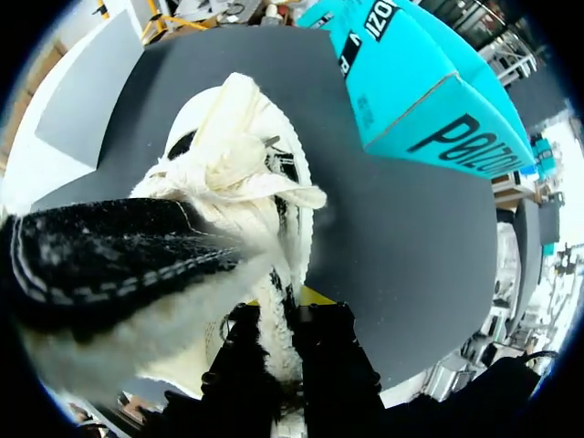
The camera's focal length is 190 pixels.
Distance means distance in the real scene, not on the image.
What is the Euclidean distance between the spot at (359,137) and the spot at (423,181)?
Around 11.6 cm.

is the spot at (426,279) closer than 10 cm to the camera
no

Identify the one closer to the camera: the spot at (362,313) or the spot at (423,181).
The spot at (362,313), it seems.

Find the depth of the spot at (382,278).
It's 20.4 cm away.

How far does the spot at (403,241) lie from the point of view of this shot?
21.3 cm, roughly.

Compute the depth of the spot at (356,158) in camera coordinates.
Looks like 21.6 cm.

